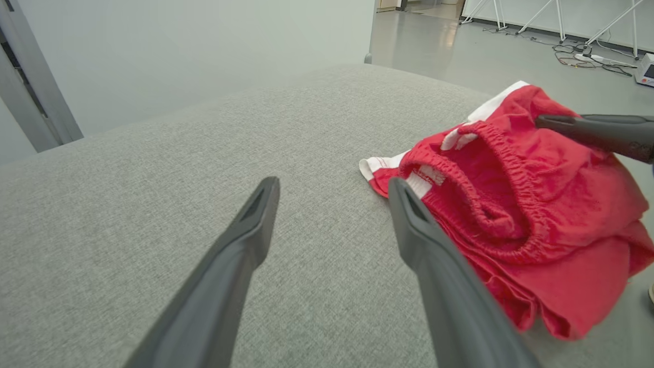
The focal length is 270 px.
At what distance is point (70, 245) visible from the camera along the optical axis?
15.9 centimetres

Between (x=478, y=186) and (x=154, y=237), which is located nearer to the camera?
(x=154, y=237)

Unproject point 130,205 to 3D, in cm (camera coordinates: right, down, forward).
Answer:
(-13.8, 1.5, 18.7)

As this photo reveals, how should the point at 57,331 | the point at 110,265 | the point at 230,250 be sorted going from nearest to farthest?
1. the point at 230,250
2. the point at 57,331
3. the point at 110,265

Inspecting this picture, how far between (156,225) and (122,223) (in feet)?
0.077

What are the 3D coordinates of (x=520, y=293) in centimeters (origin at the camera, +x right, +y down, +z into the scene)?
(10.9, 6.2, 15.2)

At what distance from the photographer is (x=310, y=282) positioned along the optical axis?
0.512 feet

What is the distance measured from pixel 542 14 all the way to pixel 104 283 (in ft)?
14.823

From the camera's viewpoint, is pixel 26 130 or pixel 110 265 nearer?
pixel 110 265

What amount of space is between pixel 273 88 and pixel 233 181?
0.236 m

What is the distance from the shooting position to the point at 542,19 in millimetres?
3133

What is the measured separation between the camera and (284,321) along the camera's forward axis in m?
0.140

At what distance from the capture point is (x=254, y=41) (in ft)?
2.194

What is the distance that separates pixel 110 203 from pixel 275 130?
15.5 centimetres

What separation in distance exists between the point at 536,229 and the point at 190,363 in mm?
189

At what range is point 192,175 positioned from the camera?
21.6cm

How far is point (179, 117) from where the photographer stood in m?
0.312

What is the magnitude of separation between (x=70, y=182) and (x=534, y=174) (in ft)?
1.139

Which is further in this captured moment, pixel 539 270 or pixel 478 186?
pixel 478 186

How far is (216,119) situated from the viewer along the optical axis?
30.3 cm

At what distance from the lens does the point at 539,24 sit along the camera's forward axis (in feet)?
10.546

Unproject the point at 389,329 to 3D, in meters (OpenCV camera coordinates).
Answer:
(0.033, 0.076, 0.143)

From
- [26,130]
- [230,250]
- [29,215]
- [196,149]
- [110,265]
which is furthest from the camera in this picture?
[26,130]
